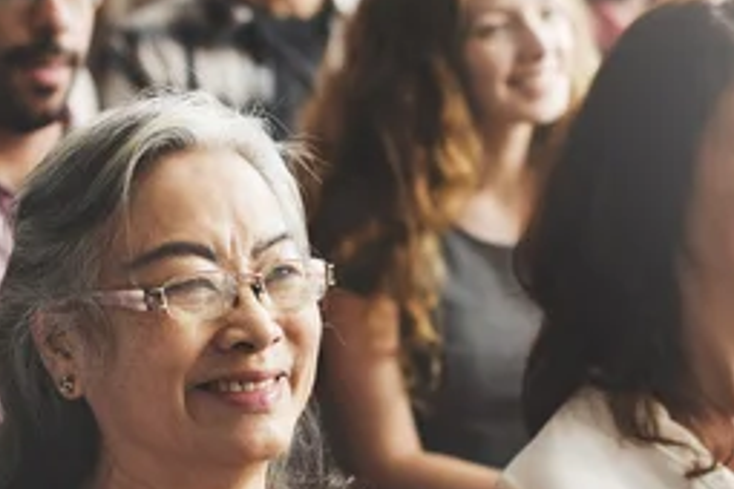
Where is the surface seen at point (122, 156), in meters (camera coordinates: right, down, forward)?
(-0.18, -0.07, 1.81)

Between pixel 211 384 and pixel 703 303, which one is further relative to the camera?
pixel 703 303

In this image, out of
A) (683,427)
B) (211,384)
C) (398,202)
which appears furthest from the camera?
(398,202)

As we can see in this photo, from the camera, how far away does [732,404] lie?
2183mm

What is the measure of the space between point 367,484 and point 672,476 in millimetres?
661

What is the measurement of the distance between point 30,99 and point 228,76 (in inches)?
47.2

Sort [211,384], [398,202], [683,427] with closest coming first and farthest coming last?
1. [211,384]
2. [683,427]
3. [398,202]

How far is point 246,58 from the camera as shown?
4.19m

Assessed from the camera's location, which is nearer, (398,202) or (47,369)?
(47,369)

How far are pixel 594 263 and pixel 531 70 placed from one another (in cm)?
78

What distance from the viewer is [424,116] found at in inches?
115

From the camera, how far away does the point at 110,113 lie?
72.5 inches

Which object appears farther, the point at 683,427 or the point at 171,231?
the point at 683,427

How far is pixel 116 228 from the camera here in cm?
181

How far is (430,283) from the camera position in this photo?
2828mm

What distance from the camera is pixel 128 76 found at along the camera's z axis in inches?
166

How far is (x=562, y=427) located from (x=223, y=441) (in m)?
0.45

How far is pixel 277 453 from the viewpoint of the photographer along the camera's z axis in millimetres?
1805

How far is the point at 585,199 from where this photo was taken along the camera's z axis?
222cm

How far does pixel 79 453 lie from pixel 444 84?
3.86 ft

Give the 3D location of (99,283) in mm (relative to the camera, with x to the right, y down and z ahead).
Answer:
(-200, 29, 1811)

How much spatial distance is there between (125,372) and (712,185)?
24.7 inches

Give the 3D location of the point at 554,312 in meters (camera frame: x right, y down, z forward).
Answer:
(0.17, 0.06, 2.23)
